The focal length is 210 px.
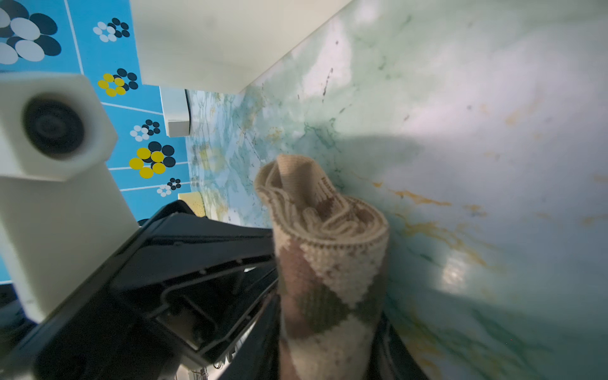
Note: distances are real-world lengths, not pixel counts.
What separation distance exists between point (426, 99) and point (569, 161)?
3.6 cm

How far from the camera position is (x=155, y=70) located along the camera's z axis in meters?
0.133

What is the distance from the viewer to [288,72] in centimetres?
12.7

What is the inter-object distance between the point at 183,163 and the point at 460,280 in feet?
2.314

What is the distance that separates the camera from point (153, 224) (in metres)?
0.121

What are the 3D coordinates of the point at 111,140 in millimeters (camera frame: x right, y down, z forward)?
(-91, -18, 93)

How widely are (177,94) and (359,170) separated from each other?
1.533 feet

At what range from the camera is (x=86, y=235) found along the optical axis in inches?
3.89

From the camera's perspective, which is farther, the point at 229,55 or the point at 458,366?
the point at 229,55

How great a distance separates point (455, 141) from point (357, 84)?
4.4cm

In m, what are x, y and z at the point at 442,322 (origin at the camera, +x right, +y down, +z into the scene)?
(0.041, 0.044, 0.072)

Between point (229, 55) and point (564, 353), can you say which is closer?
point (564, 353)

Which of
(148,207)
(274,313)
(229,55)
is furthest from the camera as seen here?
(148,207)

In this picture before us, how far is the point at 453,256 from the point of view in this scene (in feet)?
0.218

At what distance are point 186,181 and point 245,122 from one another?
0.544 meters

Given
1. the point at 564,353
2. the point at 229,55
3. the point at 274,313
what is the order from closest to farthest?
1. the point at 564,353
2. the point at 274,313
3. the point at 229,55

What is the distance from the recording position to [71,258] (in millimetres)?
93

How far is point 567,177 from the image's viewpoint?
0.046 metres

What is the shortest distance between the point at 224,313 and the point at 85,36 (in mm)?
692

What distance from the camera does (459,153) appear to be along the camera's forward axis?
0.201 feet

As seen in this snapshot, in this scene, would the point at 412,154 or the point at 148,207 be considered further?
the point at 148,207

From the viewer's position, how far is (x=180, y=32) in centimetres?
9.6

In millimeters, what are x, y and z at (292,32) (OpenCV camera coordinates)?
(-13, -69, 102)
